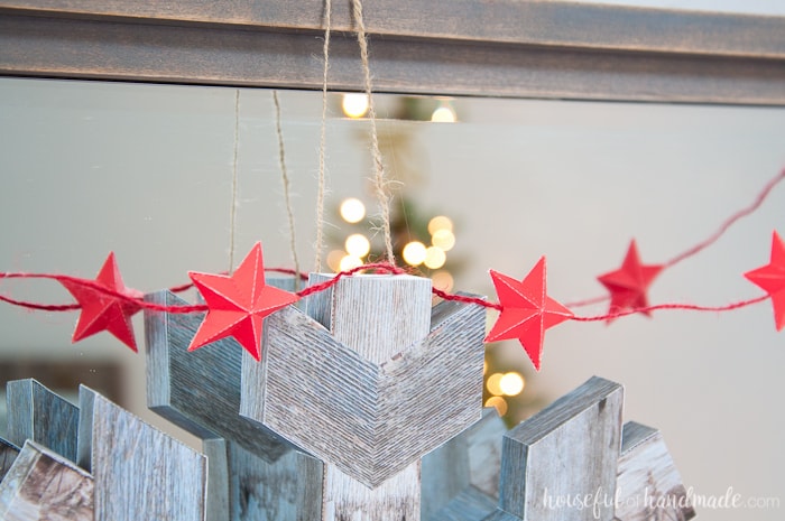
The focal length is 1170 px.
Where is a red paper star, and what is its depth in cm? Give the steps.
Location: (238, 304)
Edge pixels: (193, 350), (264, 266)
Apparent size = sqrt((264 - 193)^2 + (350 - 266)^2) = 110 px
True size ≈ 4.7 cm
Distance = focal length * true size / apparent size = 1170 * 4.7 / 110 = 50.0 cm
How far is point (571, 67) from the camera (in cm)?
63.1
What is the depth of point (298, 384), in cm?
51.0
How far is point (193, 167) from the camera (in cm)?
60.3
